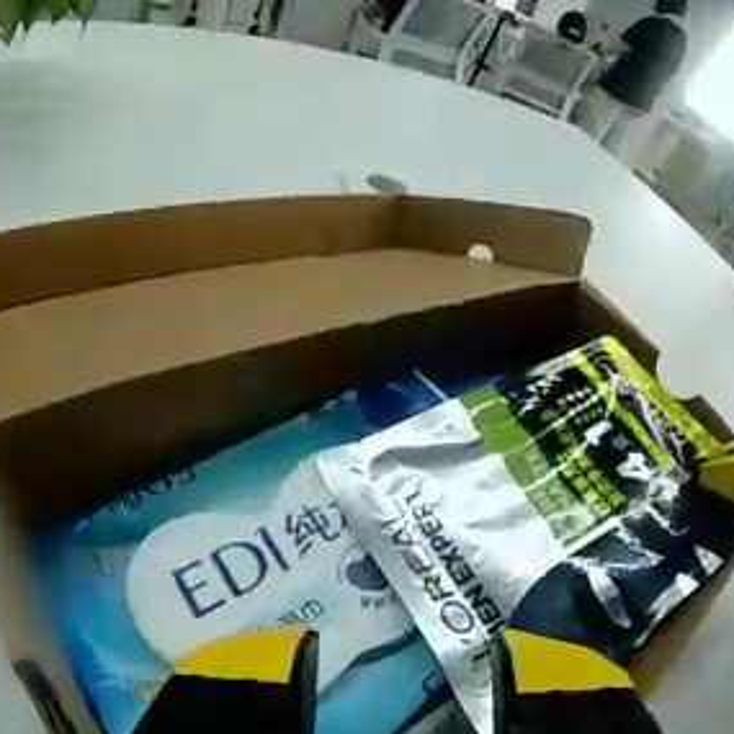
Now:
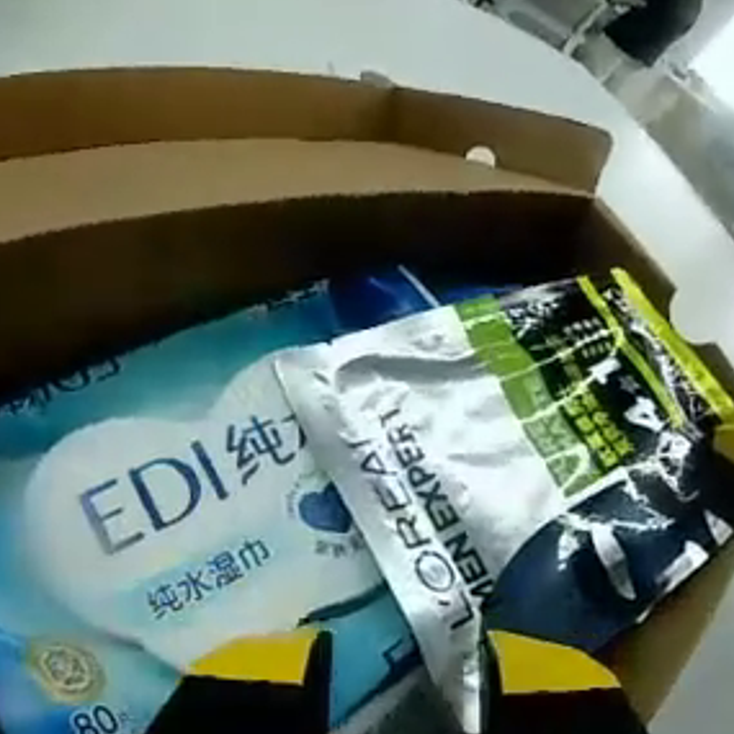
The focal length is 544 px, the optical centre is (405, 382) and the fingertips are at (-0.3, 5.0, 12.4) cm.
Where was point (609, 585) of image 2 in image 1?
[606, 617]
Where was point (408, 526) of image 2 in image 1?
[433, 584]
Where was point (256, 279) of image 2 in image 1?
[298, 393]
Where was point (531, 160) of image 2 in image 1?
[522, 254]
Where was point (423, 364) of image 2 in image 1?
[439, 449]
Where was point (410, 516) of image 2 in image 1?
[435, 575]
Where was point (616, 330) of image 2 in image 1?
[607, 395]
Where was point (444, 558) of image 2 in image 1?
[464, 606]
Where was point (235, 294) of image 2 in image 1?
[283, 407]
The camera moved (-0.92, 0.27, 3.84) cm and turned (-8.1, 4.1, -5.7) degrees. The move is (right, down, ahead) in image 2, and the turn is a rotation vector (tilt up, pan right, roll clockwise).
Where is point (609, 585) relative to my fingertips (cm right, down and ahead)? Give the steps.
Match in image 1: (606, 617)
Lens distortion: large, but it mostly cancels out here
Corrected for the turn = (606, 617) rotated by (8.1, -4.1, 5.7) degrees = (535, 542)
Parallax in x = 535 - 609 = -74 px
Pixels from centre = 535 - 405 = 130 px
Depth = (focal length * move right - pixels from centre * move ahead) / parallax = (544 * (-0.92) - 130 * 3.84) / (-74) = (-500.48 - 499.2) / (-74) = -999.68 / (-74) = 13.5 cm
Right of the camera: about 5.6 cm
Down from the camera: about 5.6 cm
From the fingertips = (right, down, depth) - fingertips = (5.6, 5.6, 13.5) - (-0.3, 5.0, 12.4) = (5.9, 0.6, 1.1) cm
Between the fingers? no
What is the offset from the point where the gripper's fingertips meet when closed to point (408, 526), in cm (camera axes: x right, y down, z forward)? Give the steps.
Match in image 1: (433, 584)
Lens distortion: small
Corrected for the turn = (433, 584) rotated by (8.1, -4.1, 5.7) degrees = (378, 500)
Parallax in x = 378 - 408 = -30 px
Pixels from centre = 378 - 405 = -27 px
Depth = (focal length * move right - pixels from centre * move ahead) / parallax = (544 * (-0.92) - (-27) * 3.84) / (-30) = (-500.48 - (-103.68)) / (-30) = -396.8 / (-30) = 13.2 cm
Right of the camera = (x - centre x) * depth / focal length = (408 - 405) * 13.2 / 544 = 0.1 cm
Down from the camera = (y - centre y) * depth / focal length = (526 - 382) * 13.2 / 544 = 3.5 cm
From the fingertips = (right, down, depth) - fingertips = (0.1, 3.5, 13.2) - (-0.3, 5.0, 12.4) = (0.4, -1.5, 0.8) cm
Between the fingers? maybe
